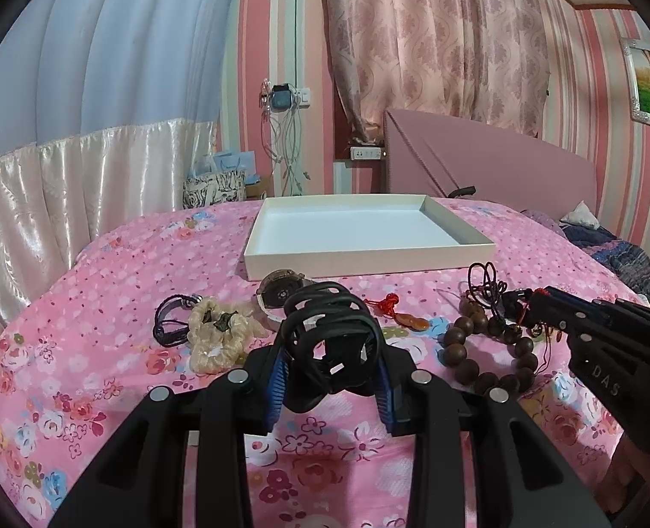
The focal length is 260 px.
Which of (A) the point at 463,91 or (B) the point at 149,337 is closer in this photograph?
(B) the point at 149,337

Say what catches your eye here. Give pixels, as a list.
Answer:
- black coiled hair tie (328, 336)
- wooden bead bracelet (477, 349)

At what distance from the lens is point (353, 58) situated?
87.7 centimetres

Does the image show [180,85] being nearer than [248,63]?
Yes

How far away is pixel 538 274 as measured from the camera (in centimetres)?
29.2

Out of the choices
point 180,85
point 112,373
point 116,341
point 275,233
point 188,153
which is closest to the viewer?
point 112,373

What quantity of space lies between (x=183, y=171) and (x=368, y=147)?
0.834 meters

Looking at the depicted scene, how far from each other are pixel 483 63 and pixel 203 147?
148.2 centimetres

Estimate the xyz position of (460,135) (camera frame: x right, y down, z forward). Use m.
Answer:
(0.669, -0.635, 1.079)

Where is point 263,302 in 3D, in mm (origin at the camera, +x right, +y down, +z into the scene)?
(-57, 35, 241)

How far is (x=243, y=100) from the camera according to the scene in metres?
0.999

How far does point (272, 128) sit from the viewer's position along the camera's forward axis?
1.079 m

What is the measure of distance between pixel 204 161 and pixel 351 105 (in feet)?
2.198

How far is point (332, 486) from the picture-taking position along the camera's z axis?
4.21 inches

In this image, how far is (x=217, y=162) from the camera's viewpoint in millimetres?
1053

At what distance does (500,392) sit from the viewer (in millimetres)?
60

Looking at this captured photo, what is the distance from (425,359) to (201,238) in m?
0.371

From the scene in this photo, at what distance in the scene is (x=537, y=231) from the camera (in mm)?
438
